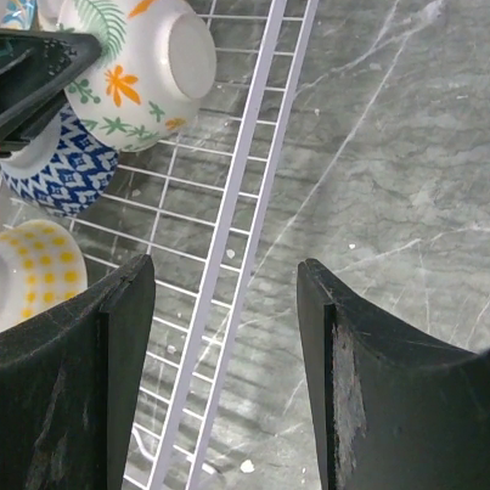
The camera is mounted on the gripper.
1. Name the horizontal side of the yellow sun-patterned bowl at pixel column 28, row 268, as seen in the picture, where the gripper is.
right
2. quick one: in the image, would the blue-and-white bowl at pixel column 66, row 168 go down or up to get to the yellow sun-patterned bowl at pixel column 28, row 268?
down
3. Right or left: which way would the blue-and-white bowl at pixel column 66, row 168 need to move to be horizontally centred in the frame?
right
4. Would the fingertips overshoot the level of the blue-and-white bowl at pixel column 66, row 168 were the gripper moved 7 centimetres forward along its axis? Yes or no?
no
